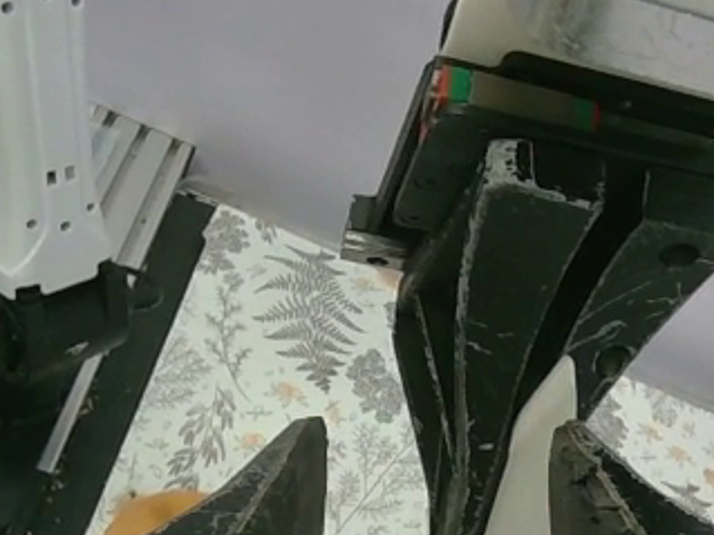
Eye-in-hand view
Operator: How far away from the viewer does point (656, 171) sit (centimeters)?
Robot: 16.3
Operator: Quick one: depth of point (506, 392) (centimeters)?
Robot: 18.8
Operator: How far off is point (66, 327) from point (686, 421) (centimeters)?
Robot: 63.8
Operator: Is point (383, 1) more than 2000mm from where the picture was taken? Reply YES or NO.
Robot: NO.
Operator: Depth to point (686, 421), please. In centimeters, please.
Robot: 87.8
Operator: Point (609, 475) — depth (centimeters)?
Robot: 11.1
